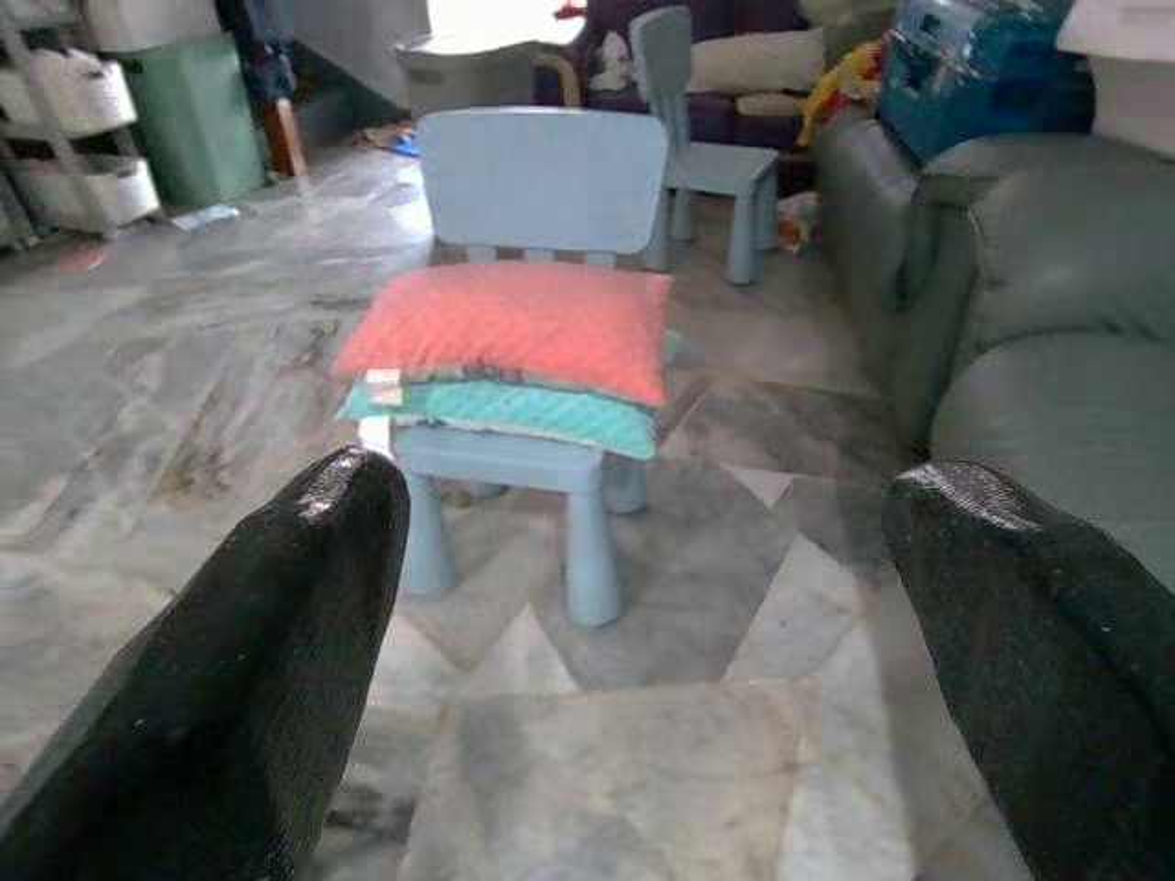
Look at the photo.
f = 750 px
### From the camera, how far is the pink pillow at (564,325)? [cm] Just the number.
96.3

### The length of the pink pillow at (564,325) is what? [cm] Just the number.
41.4

